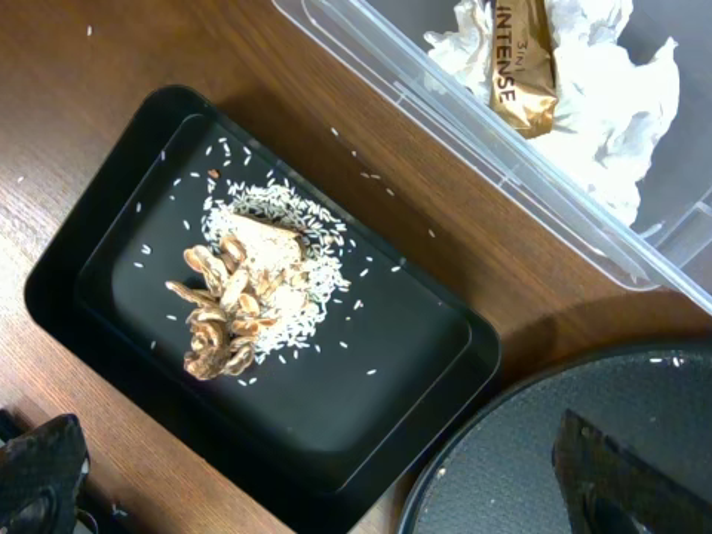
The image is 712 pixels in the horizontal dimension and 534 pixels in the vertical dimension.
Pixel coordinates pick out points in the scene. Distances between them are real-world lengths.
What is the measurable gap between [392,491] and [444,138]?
0.250 meters

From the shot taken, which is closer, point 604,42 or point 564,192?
point 564,192

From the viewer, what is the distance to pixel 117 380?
0.322 m

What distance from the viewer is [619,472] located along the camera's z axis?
0.255ft

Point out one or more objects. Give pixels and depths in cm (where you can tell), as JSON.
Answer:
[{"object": "clear plastic tub", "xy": [694, 282]}, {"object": "brown-gold wrapper", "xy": [519, 60], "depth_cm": 28.1}]

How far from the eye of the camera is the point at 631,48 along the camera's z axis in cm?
30.7

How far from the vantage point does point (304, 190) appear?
32.3 centimetres

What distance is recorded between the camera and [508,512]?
0.341 m

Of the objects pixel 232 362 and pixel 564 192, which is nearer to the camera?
pixel 564 192

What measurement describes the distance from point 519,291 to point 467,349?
0.052 m

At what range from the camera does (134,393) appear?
0.321 metres

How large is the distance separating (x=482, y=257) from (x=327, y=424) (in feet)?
0.524

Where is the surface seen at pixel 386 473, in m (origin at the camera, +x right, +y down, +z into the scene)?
(0.021, 0.143, 0.334)

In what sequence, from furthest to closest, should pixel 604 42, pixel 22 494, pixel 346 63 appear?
pixel 346 63 → pixel 604 42 → pixel 22 494

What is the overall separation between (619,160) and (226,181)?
248 millimetres

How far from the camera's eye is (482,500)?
0.341 m

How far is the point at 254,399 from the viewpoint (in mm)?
344

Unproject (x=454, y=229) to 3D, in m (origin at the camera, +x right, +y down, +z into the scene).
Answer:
(0.065, -0.025, 0.326)
